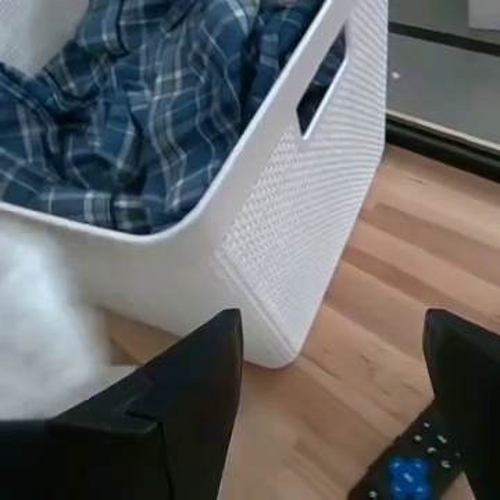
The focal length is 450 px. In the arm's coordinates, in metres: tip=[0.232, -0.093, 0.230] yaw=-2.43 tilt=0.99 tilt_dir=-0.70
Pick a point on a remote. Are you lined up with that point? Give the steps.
Remote: at (409, 471)
Going straight down, the gripper lands at: (400, 473)
Offset right in the picture ≈ 0.006 m
Offset up in the picture ≈ 0.000 m
Picture right, in the arm's axes = (cos(yaw), sin(yaw)) = (cos(-2.43), sin(-2.43)) = (-0.757, -0.653)
Picture up, in the arm's axes = (-sin(yaw), cos(yaw)) = (0.653, -0.757)
Move = offset right · picture right + offset up · picture up = 0.006 · (-0.757, -0.653) + 0.000 · (0.653, -0.757) = (-0.005, -0.004) m
Goal = tip + move = (0.232, -0.093) + (-0.005, -0.004) = (0.227, -0.097) m
Length of the move = √((-0.005)² + (-0.004)²) = 0.006 m
Lined up (within 0.02 m)? 0.006 < 0.02, so yes
